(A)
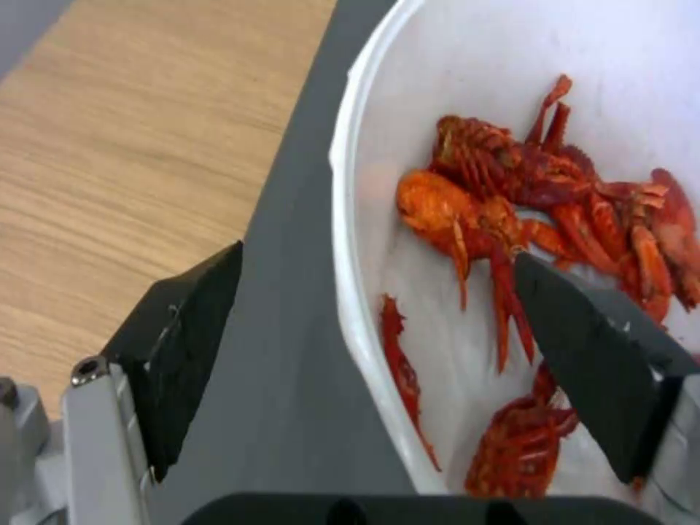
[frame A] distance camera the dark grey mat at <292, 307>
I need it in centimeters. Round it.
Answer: 21 cm
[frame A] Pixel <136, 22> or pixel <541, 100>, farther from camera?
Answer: pixel <136, 22>
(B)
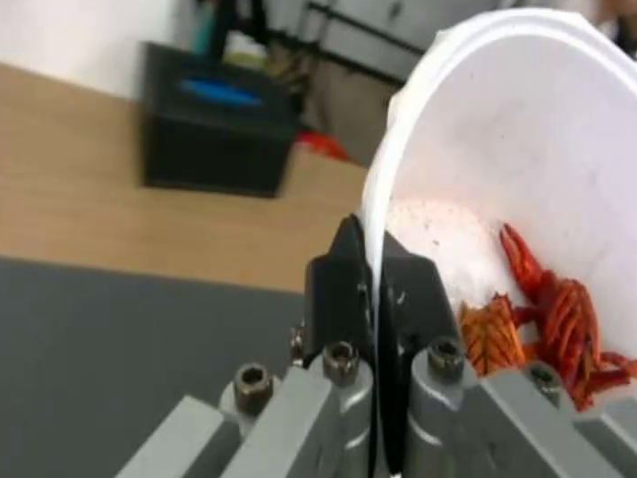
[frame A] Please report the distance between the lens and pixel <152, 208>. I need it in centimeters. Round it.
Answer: 23 cm
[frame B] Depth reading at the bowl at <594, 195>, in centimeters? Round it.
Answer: 22 cm
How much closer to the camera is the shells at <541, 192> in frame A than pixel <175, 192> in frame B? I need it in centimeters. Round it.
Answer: 40 cm
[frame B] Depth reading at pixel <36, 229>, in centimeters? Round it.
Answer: 48 cm
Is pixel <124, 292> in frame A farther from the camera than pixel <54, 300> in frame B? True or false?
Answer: false
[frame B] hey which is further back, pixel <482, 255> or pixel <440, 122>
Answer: pixel <482, 255>
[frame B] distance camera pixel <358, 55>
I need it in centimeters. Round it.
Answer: 320 cm
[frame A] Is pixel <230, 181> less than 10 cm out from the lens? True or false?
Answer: false
